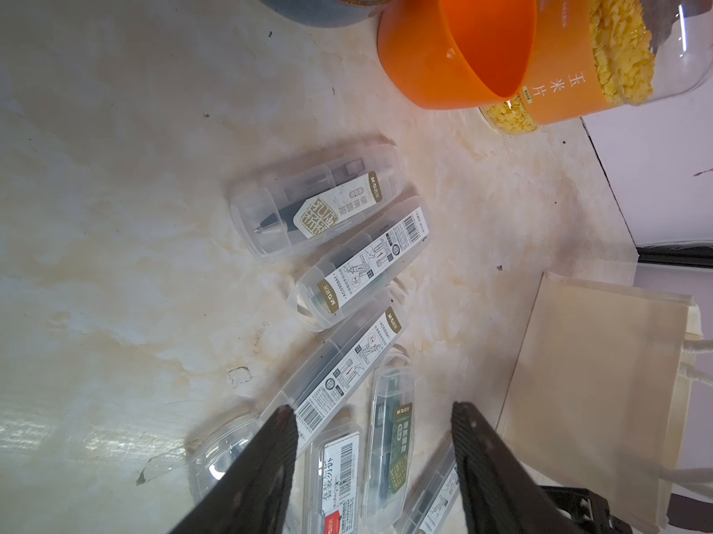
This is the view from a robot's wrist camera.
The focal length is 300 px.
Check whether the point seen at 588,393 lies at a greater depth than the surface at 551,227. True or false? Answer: False.
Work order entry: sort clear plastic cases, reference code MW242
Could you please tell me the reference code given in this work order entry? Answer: MW242
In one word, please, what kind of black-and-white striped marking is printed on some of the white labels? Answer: Barcode
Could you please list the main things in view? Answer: Clear plastic cases, orange cup, jar, beige bag-like object, black gripper
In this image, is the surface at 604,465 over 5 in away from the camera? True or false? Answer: True.
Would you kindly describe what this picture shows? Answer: A black gripper reaches over several clear plastic cases with printed labels on a pale surface, with an orange cup, a jar of yellow flakes and a beige bag-like object nearby.
